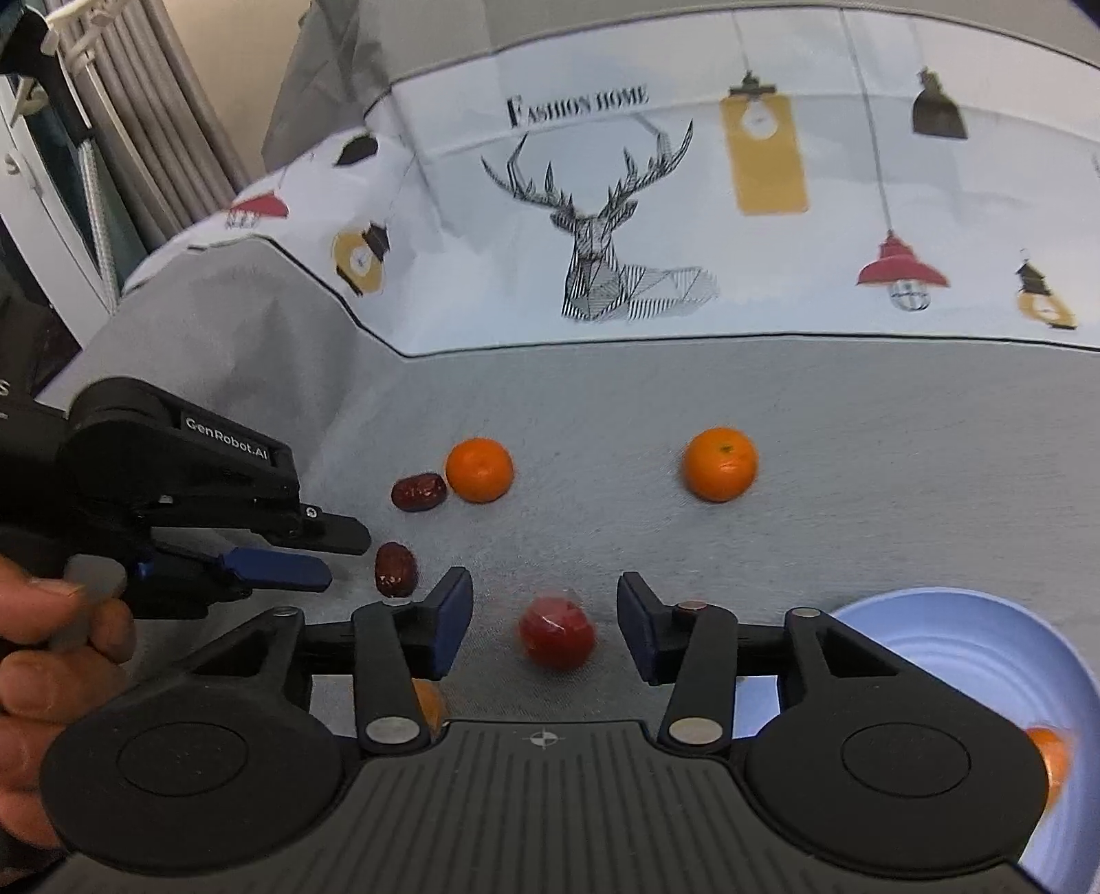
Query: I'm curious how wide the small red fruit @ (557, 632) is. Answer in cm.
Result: 3.6
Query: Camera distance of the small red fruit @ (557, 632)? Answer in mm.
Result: 209
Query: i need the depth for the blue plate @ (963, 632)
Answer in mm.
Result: 152
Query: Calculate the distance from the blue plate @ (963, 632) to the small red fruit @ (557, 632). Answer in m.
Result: 0.178
